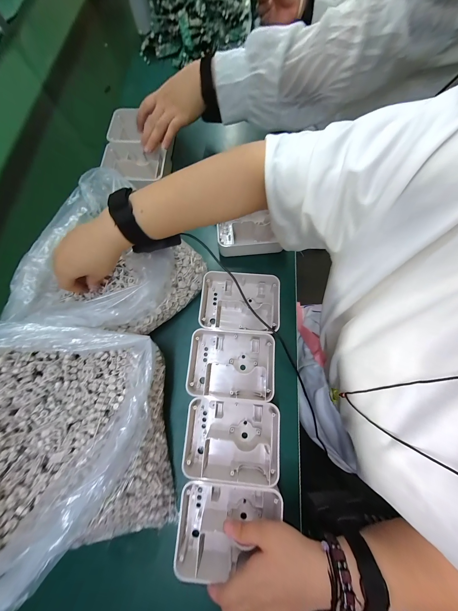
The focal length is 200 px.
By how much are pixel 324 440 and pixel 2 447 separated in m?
0.501

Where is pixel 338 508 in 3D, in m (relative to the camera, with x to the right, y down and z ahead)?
(0.137, 0.255, 0.253)

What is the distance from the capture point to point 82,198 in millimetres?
315

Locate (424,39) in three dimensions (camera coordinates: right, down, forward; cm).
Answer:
(32.7, -44.4, 33.7)

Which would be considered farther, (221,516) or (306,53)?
(306,53)

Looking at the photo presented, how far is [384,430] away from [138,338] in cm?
27.8

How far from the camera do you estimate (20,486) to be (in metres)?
0.217

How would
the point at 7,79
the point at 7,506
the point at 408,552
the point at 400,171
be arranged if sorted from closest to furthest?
the point at 400,171, the point at 7,506, the point at 408,552, the point at 7,79

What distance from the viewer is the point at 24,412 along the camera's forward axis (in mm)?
241

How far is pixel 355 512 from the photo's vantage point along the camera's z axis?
25.0 cm

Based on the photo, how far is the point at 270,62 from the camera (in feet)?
1.031

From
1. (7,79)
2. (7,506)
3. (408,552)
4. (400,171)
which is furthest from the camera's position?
(7,79)

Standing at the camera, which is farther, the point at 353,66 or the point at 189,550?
the point at 353,66

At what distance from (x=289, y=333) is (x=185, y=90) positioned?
0.484m

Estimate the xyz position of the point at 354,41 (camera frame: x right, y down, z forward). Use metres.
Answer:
(0.191, -0.402, 0.308)

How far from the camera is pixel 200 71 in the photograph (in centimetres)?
35.7

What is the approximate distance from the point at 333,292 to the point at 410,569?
0.311m

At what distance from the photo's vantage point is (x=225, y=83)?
0.353m

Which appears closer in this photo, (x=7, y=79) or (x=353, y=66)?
(x=353, y=66)

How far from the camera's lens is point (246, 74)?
337 millimetres

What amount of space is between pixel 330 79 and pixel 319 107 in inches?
1.54

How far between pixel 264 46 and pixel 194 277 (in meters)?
0.378

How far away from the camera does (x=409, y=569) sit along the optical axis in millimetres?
216
